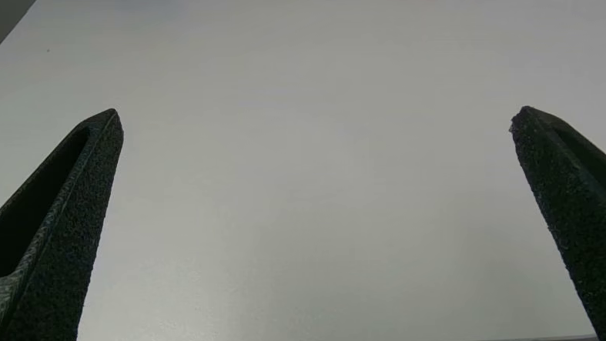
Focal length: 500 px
Nearer to camera: point (583, 55), or point (159, 21)?
=> point (583, 55)
Estimate how far point (180, 80) lies from point (583, 55) in the physical scene. (in centimeters)
=> 29.3cm
What's the distance between point (168, 148) and point (159, 21)? (in centimeters)
=> 18.1cm
